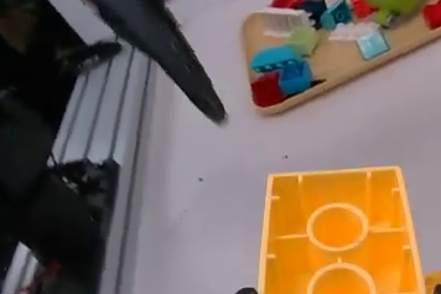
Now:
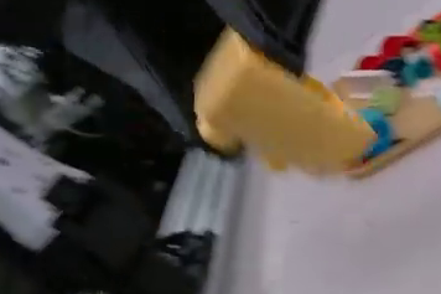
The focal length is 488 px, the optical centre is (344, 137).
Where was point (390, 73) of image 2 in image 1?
[307, 14]
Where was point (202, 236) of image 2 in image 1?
[102, 165]
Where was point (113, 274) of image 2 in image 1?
[8, 199]
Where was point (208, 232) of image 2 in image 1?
[109, 161]
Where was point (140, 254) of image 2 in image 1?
[39, 180]
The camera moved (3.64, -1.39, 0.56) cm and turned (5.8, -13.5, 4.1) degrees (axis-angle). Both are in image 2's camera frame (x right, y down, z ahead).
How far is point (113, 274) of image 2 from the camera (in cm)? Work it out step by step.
Match in image 1: (8, 199)
Lens distortion: too large to triangulate
Depth by eye ≈ 42.8 cm
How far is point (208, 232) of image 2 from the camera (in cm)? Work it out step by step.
Match in image 1: (109, 161)
Lens distortion: small
With the camera's turn undone = (109, 161) rotated by (-5.8, 13.5, -4.1) degrees = (240, 219)
Parallax in x = 240 − 208 = 32 px
Pixels from centre = 240 − 344 = -104 px
Depth = (focal length × move right − pixels from centre × move ahead) / parallax = (488 × 3.64 − (-104) × 0.56) / 32 = (1776.32 − (-58.24)) / 32 = 1834.56 / 32 = 57.3 cm
